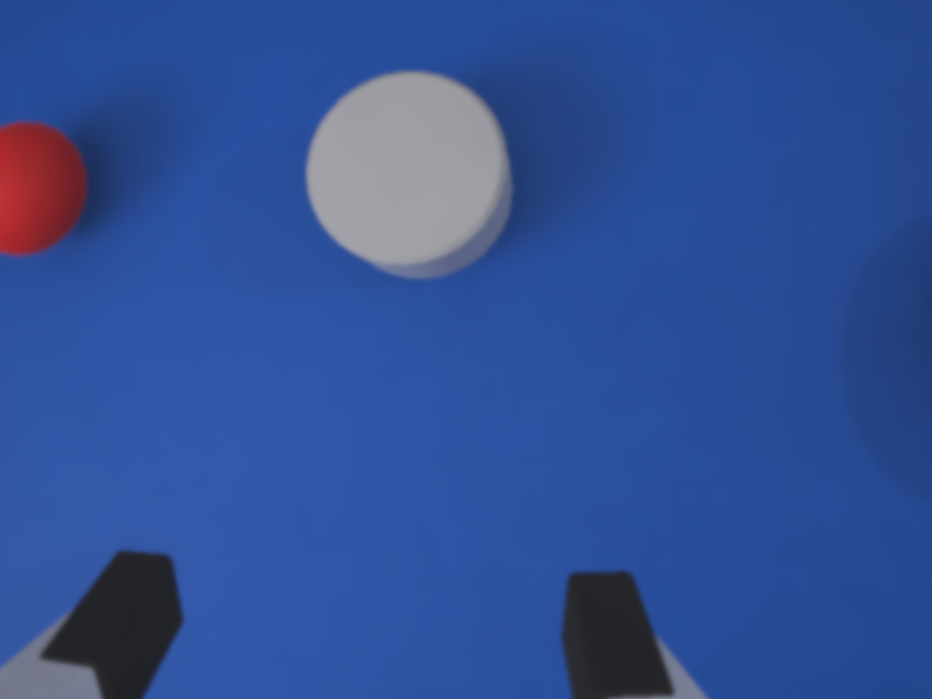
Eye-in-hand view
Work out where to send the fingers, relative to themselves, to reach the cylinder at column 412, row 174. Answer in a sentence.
Relative to the jaws and in their own frame, the cylinder at column 412, row 174 is 0.3 centimeters right, 6.0 centimeters up and 7.9 centimeters forward.
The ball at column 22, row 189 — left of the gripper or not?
yes
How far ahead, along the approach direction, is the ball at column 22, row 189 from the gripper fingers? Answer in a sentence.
To be level with the ball at column 22, row 189, the gripper must still advance 8.7 centimeters.
